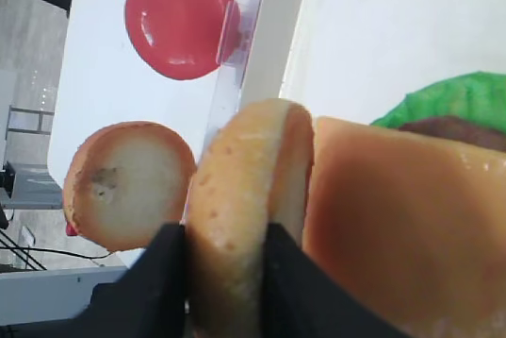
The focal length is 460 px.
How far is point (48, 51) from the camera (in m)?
4.08
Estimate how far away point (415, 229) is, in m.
0.15
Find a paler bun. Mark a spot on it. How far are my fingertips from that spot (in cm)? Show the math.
Where the fingertips would meet: pixel (221, 253), depth ≈ 12.2 cm
Paler bun: pixel (131, 171), depth ≈ 31.3 cm
Forward = object depth - fingertip depth = 31.3 - 12.2 = 19.1 cm
Right of the fingertips ≈ -6.2 cm
Down from the fingertips ≈ -1.7 cm
Total distance = √(forward² + right² + down²) = √(19.1² + (-6.2)² + (-1.7)²) = 20.2 cm
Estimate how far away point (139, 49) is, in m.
0.29
